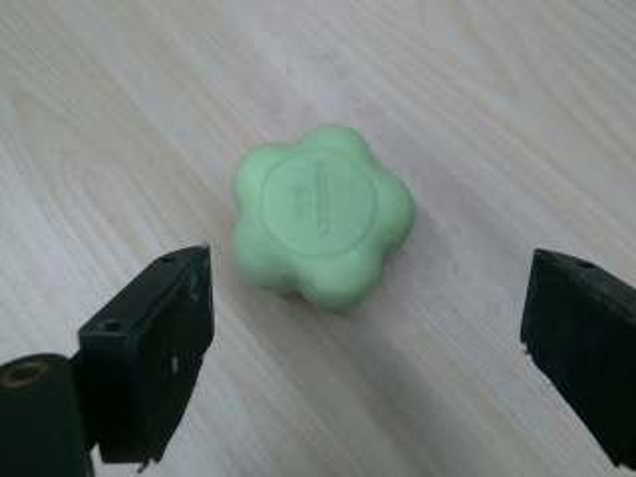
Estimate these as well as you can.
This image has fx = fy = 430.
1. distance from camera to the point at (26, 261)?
173 mm
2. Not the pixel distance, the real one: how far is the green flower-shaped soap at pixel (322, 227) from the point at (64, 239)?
110 mm
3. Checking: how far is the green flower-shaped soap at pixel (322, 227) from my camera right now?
140 mm
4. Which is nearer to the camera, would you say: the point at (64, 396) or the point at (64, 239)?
The point at (64, 396)
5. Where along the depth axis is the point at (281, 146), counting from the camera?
153 mm
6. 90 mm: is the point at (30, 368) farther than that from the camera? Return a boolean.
False
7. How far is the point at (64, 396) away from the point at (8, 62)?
200 mm
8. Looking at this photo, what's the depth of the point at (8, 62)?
195 mm
